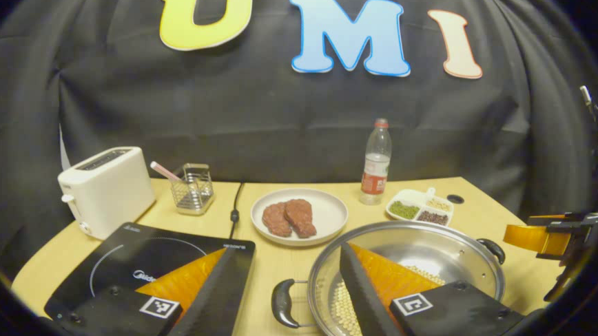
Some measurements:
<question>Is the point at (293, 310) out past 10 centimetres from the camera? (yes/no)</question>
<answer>Yes.</answer>
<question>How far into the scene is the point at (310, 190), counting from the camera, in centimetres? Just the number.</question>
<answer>56.6</answer>
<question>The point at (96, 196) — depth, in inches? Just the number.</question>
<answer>11.7</answer>
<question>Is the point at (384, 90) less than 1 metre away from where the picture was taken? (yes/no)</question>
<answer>Yes.</answer>
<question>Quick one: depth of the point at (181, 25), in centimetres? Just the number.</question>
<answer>47.0</answer>
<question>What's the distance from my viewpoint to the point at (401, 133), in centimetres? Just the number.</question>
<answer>62.7</answer>
